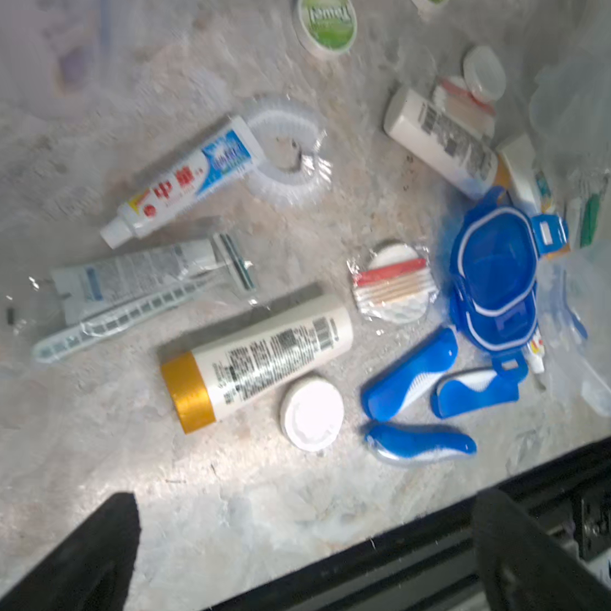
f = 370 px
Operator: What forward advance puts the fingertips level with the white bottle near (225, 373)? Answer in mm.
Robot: 115
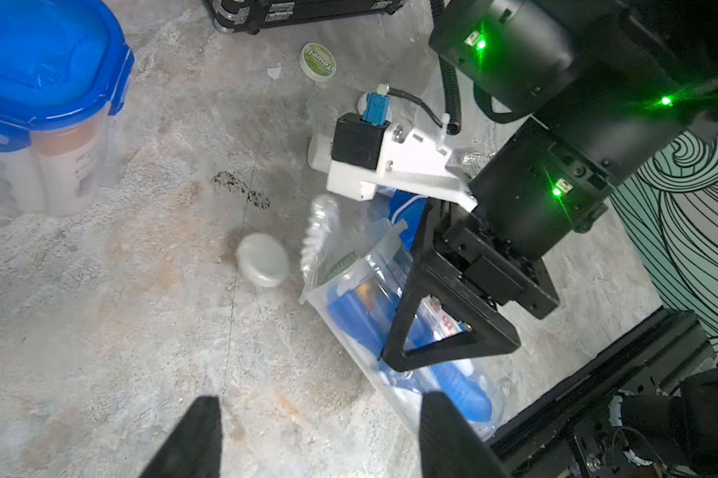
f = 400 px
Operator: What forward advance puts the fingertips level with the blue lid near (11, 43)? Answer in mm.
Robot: 127
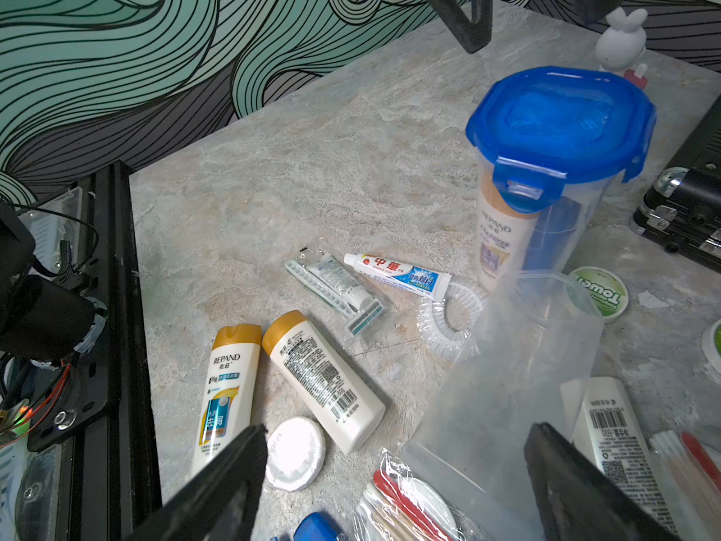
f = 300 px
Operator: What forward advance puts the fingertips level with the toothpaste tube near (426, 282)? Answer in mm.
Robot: 181
